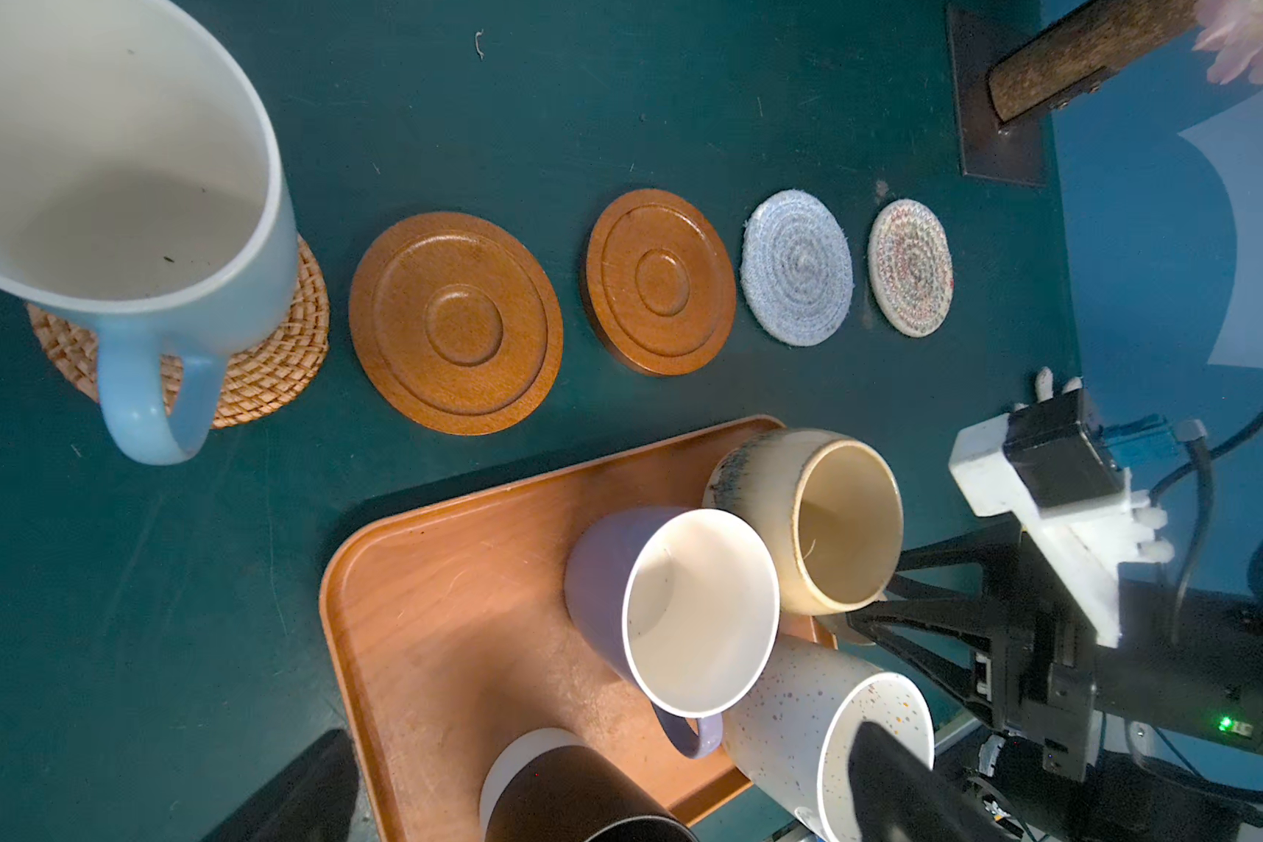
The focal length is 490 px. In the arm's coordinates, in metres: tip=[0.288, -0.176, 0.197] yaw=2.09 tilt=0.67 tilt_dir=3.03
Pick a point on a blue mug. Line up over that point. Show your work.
Blue mug: at (94, 151)
Where the gripper would land: (458, 555)
Error right in the picture ~ -0.124 m
Error up in the picture ~ 0.139 m
Picture right, in the arm's axes = (cos(yaw), sin(yaw)) = (cos(2.09), sin(2.09)) = (-0.496, 0.868)
Picture up, in the arm's axes = (-sin(yaw), cos(yaw)) = (-0.868, -0.496)
Move = error right * picture right + error up * picture up = -0.124 * (-0.496, 0.868) + 0.139 * (-0.868, -0.496) = (-0.059, -0.177) m
Target = tip + move = (0.288, -0.176) + (-0.059, -0.177) = (0.229, -0.353) m
Length of the move = sqrt((-0.059)**2 + (-0.177)**2) = 0.187 m
Lined up before the move (within 0.02 m)? 0.187 >= 0.02, so no
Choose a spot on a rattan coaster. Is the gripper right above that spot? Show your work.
Rattan coaster: at (262, 366)
Where the gripper would land: (458, 555)
Error right in the picture ~ -0.088 m
Error up in the picture ~ 0.087 m
Picture right, in the arm's axes = (cos(yaw), sin(yaw)) = (cos(2.09), sin(2.09)) = (-0.496, 0.868)
Picture up, in the arm's axes = (-sin(yaw), cos(yaw)) = (-0.868, -0.496)
Move = error right * picture right + error up * picture up = -0.088 * (-0.496, 0.868) + 0.087 * (-0.868, -0.496) = (-0.032, -0.120) m
Target = tip + move = (0.288, -0.176) + (-0.032, -0.120) = (0.256, -0.296) m
Length of the move = sqrt((-0.032)**2 + (-0.120)**2) = 0.124 m
Lined up (within 0.02 m)? 0.124 >= 0.02, so no
